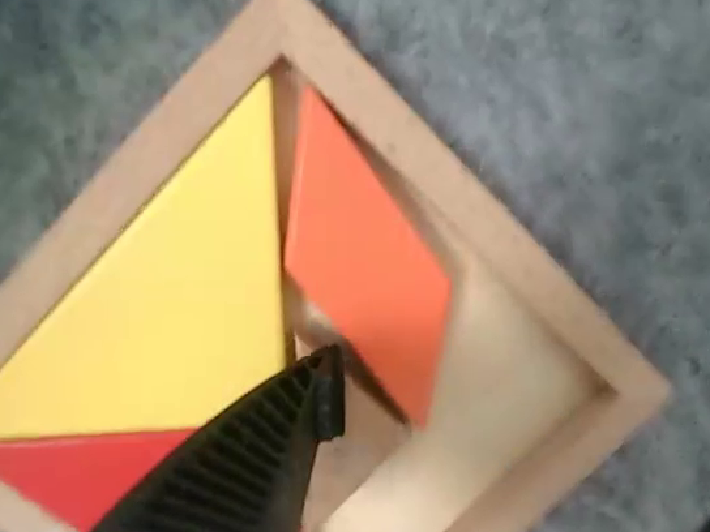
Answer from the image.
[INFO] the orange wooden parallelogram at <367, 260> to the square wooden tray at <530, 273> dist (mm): 34
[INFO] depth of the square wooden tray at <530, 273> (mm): 122
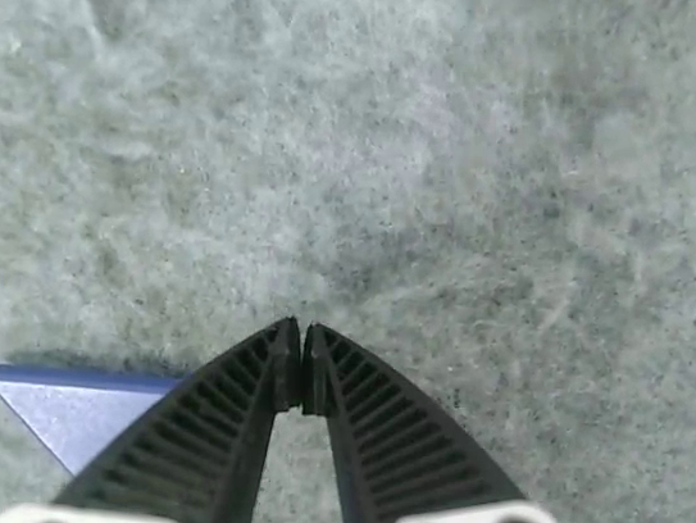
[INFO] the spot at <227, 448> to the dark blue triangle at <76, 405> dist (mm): 55
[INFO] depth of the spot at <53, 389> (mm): 129
